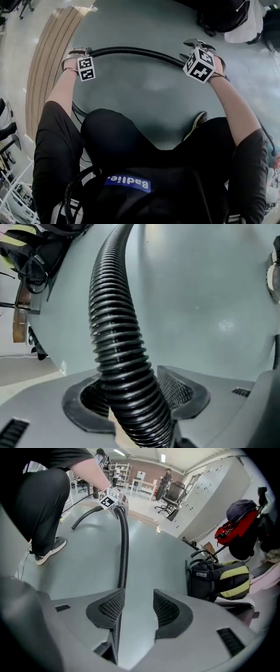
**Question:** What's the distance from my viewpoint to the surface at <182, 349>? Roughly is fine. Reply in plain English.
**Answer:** About 19 centimetres.

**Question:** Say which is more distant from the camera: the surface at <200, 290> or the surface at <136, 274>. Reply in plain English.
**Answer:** The surface at <136, 274> is further away.

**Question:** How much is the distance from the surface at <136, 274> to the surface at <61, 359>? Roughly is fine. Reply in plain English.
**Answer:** Estimated: 44 centimetres.

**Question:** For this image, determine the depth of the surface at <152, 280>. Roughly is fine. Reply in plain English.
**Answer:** It's about 19 centimetres away.

